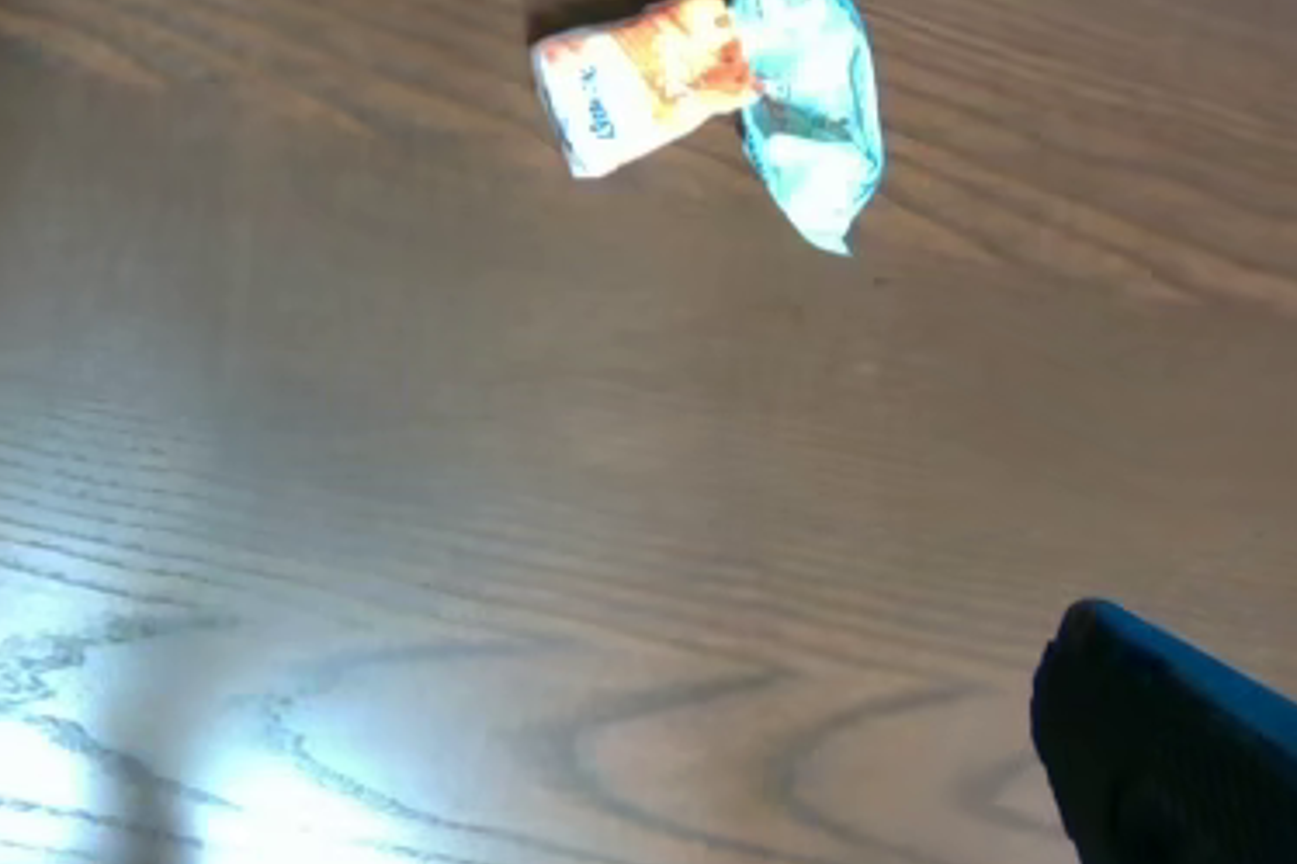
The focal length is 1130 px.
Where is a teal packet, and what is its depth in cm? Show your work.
Position in the image: (813, 119)
Opposite edges: (757, 100), (870, 86)
Apparent span = √((870 − 757)² + (100 − 86)²) = 114 px
Real span ≈ 4.0 cm
Distance = focal length × real span / apparent span = 1130 × 4.0 / 114 = 39.6 cm
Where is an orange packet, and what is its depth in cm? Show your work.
Position in the image: (643, 74)
Opposite edges: (552, 115), (740, 43)
Apparent span = √((740 − 552)² + (115 − 43)²) = 201 px
Real span ≈ 7.2 cm
Distance = focal length × real span / apparent span = 1130 × 7.2 / 201 = 40.5 cm
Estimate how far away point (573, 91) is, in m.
0.400
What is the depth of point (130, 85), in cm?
39.7
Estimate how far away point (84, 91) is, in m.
0.394
